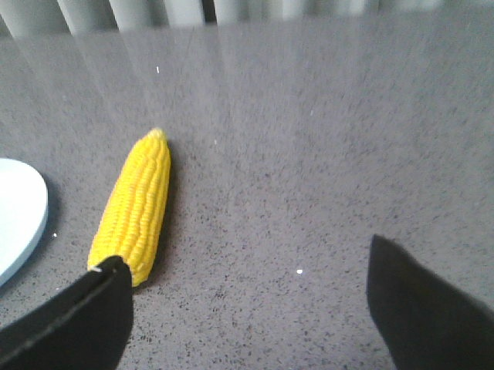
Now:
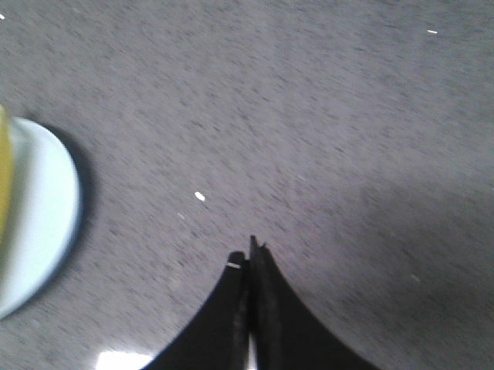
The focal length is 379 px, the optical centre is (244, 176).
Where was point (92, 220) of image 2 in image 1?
[54, 235]
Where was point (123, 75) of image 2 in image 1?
[98, 135]
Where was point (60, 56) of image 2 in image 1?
[46, 125]
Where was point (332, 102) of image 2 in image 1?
[261, 145]
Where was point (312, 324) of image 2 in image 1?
on the gripper
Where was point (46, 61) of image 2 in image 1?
[34, 128]
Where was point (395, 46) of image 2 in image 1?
[305, 113]
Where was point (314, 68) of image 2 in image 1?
[248, 127]
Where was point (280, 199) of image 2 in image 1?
[221, 208]
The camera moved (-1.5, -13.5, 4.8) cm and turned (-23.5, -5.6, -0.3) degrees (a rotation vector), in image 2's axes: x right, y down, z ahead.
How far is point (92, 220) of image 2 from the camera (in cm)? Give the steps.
In image 1: (54, 235)
Lens distortion: small
Corrected for the turn = (54, 235) rotated by (23.5, 5.6, 0.3) degrees = (95, 77)
Disparity in y = 77 - 220 = -143 px
Pixels from centre = 77 - 176 = -99 px
Depth = (focal length · move down - pixels from centre · move ahead) / disparity = (379 · (-13.5) - (-99) · 4.8) / (-143) = (-5116.5 - (-475.2)) / (-143) = -4641.3 / (-143) = 32.5 cm
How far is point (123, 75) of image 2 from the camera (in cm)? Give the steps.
In image 1: (98, 135)
Lens distortion: small
Corrected for the turn = (98, 135) rotated by (23.5, 5.6, 0.3) degrees = (123, -36)
Disparity in y = -36 - 75 = -111 px
Pixels from centre = -36 - 176 = -212 px
Depth = (focal length · move down - pixels from centre · move ahead) / disparity = (379 · (-13.5) - (-212) · 4.8) / (-111) = (-5116.5 - (-1017.6)) / (-111) = -4098.9 / (-111) = 36.9 cm
